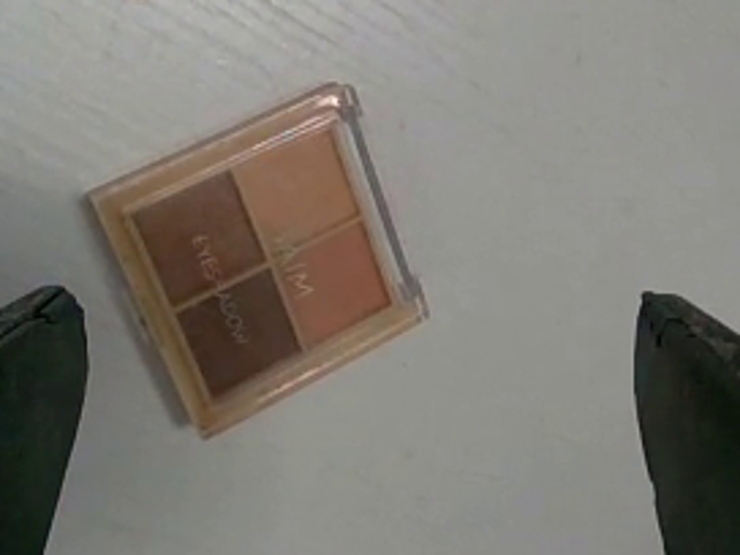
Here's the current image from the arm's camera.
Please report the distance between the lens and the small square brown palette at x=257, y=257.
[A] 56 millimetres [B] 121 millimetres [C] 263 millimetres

C

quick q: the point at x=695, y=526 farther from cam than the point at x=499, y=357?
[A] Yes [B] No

B

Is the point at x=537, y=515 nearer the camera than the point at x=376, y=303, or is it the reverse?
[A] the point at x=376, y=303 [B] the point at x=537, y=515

A

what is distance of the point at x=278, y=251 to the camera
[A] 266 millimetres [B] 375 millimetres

A

